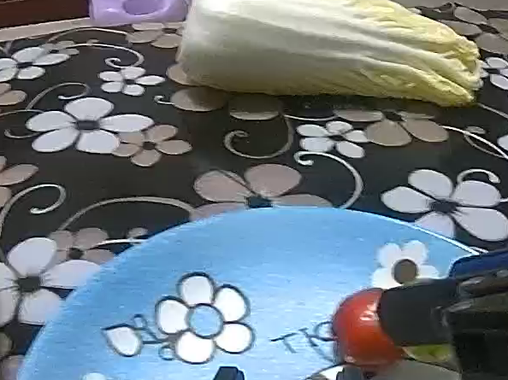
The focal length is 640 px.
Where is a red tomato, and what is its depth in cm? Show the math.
Pixel: (360, 336)
Edges: (352, 296), (376, 367)
Apparent size = sqrt((376 - 352)^2 + (367 - 296)^2) = 75 px
True size: about 2.8 cm
Depth = focal length * true size / apparent size = 640 * 2.8 / 75 = 23.9 cm
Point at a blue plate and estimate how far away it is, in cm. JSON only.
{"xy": [246, 289], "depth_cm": 26.7}
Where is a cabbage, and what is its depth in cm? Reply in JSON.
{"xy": [274, 32], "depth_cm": 37.6}
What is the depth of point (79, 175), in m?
0.339
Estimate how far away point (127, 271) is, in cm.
24.3
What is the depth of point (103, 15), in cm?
151.8
